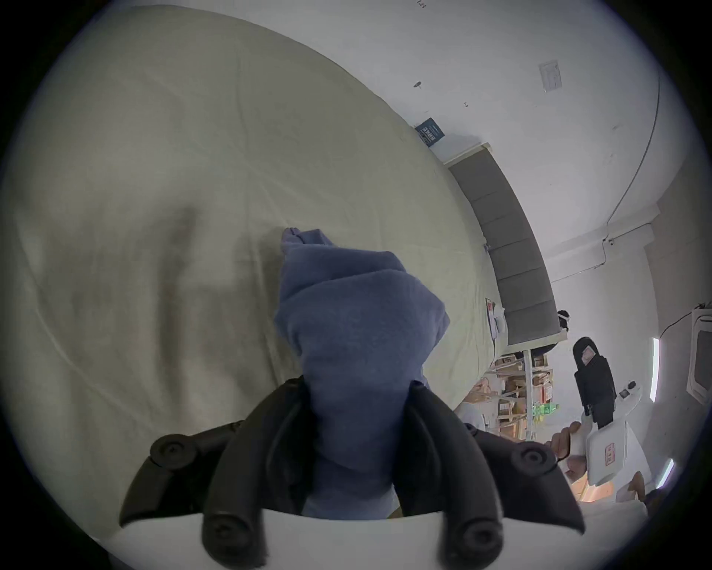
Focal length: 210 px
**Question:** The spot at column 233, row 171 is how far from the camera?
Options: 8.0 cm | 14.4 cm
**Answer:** 14.4 cm

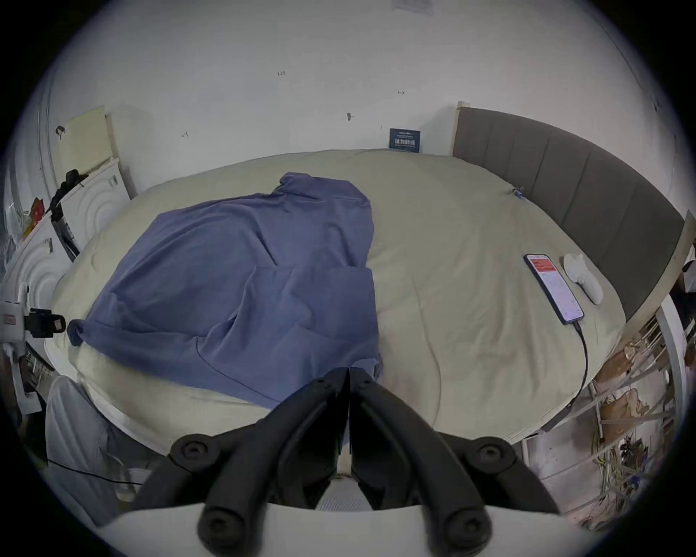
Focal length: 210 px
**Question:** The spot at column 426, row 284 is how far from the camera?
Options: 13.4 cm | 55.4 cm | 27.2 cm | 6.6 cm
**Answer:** 27.2 cm

